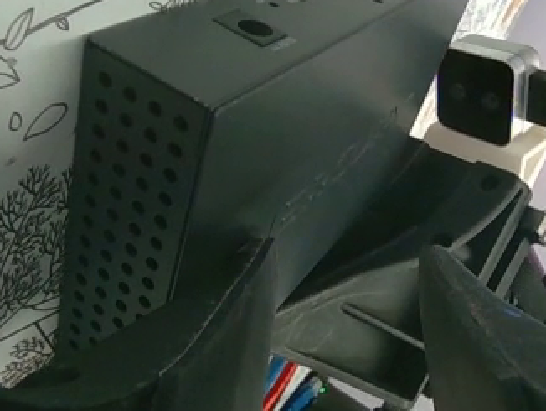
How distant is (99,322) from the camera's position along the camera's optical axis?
13.8 centimetres

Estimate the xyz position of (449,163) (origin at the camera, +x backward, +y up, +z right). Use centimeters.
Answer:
(-27.9, 1.8, 7.7)

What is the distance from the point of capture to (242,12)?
12.6 centimetres

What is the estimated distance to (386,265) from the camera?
229 mm

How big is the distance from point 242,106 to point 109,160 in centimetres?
2.5

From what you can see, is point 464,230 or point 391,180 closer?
point 464,230

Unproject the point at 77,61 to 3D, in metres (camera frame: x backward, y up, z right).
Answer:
(-0.106, 0.023, -0.030)

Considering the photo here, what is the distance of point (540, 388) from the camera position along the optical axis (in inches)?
2.55

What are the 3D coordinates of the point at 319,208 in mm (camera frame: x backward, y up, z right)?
(-183, -1, 13)

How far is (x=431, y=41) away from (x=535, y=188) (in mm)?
577

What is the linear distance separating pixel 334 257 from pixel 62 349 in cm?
10.6

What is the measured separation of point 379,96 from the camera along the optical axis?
0.182 meters

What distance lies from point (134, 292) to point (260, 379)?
0.094 ft

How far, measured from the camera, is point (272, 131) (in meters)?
0.122

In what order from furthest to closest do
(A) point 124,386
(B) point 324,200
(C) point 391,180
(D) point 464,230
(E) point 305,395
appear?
1. (E) point 305,395
2. (C) point 391,180
3. (D) point 464,230
4. (B) point 324,200
5. (A) point 124,386

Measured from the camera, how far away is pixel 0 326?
0.127 metres

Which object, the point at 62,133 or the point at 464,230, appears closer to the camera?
the point at 62,133

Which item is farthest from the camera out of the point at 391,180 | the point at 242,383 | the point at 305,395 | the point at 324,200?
the point at 305,395

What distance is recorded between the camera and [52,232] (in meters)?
0.125

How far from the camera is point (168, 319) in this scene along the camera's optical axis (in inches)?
3.86

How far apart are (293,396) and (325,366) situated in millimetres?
379

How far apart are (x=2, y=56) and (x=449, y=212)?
0.619 ft
